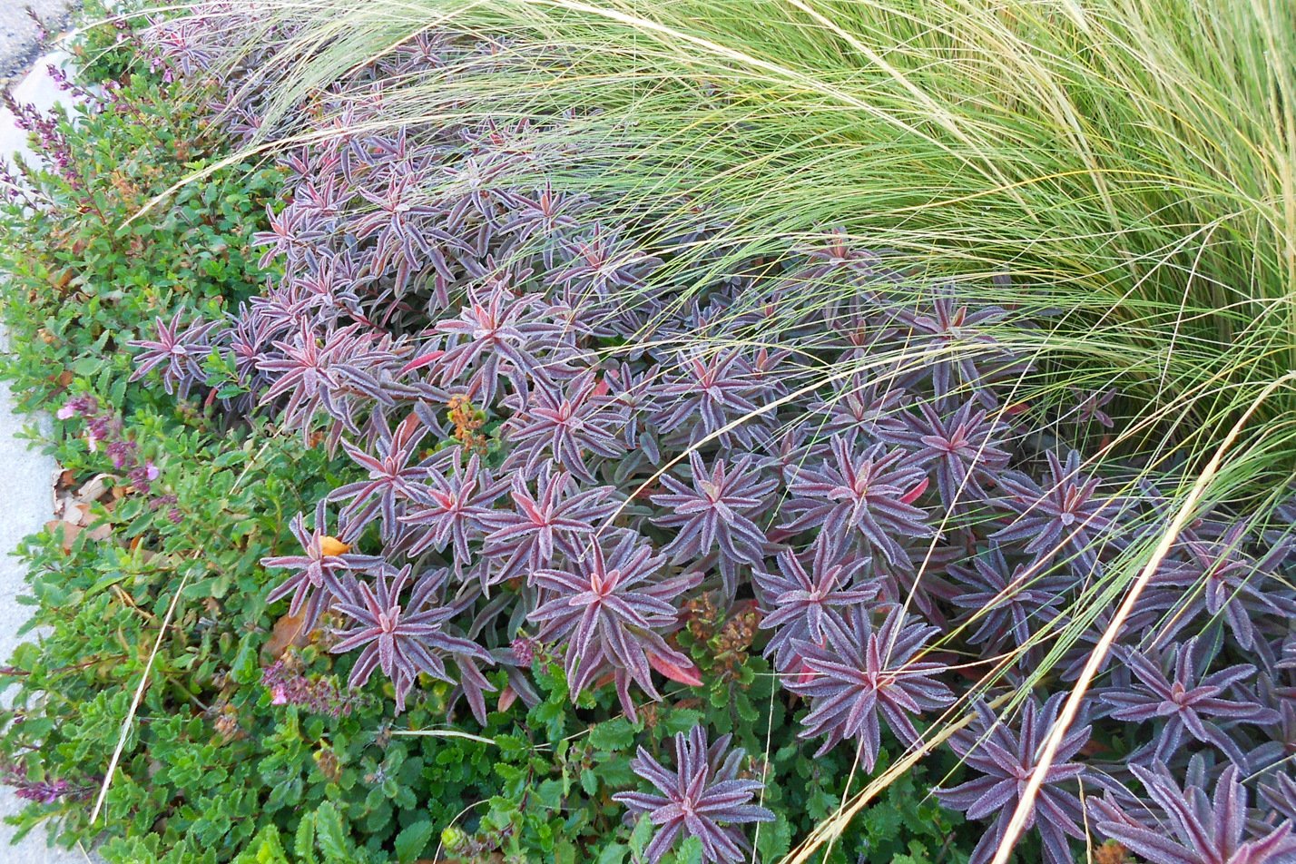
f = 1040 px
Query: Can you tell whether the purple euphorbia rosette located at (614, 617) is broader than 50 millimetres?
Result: yes
